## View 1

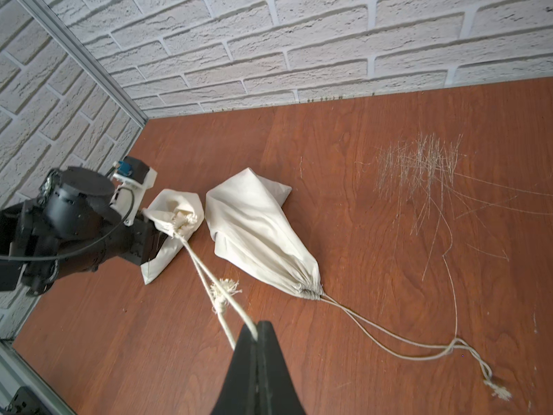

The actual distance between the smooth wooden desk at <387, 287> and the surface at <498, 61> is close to 435 mm.
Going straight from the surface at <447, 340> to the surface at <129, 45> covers 881 mm.
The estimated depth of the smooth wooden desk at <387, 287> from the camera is 349 mm.
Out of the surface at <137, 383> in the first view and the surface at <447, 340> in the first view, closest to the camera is the surface at <447, 340> in the first view.
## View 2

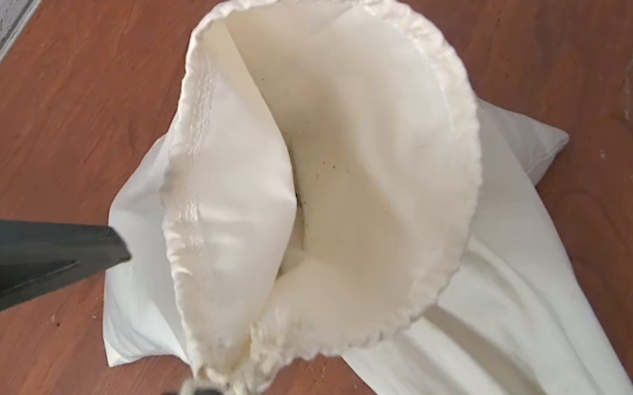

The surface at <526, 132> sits 351 mm from the camera.
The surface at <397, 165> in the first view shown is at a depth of 432 mm.
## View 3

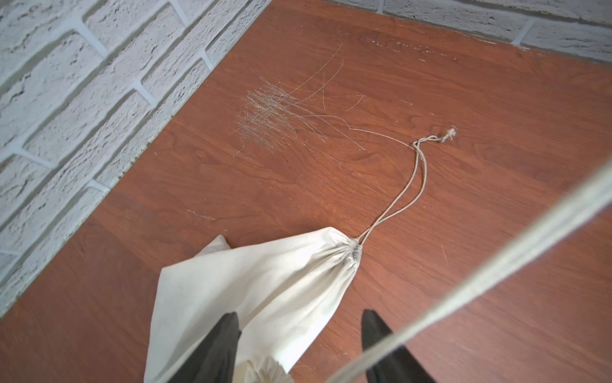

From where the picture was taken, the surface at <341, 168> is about 326 mm away.
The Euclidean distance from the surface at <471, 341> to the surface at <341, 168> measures 244 mm.
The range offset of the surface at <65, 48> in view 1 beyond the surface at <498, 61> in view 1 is 172 mm.
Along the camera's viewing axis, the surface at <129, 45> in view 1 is 597 mm out.
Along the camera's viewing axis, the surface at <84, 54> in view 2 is 536 mm out.
